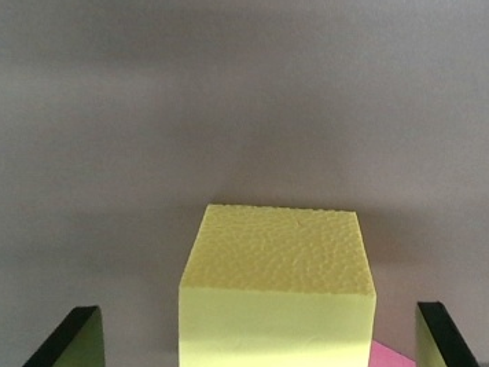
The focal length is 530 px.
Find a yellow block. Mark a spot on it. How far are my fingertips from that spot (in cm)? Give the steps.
Where the fingertips would meet: pixel (259, 314), depth ≈ 16.4 cm
Yellow block: pixel (278, 297), depth ≈ 16.2 cm
Forward = object depth - fingertip depth = 16.2 - 16.4 = -0.2 cm
Right of the fingertips ≈ 0.6 cm
Down from the fingertips ≈ -0.6 cm
Straight-line distance = sqrt(forward^2 + right^2 + down^2) = sqrt((-0.2)^2 + 0.6^2 + (-0.6)^2) = 0.9 cm
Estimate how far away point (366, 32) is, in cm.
19.3
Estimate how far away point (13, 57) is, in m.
0.195
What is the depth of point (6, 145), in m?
0.205
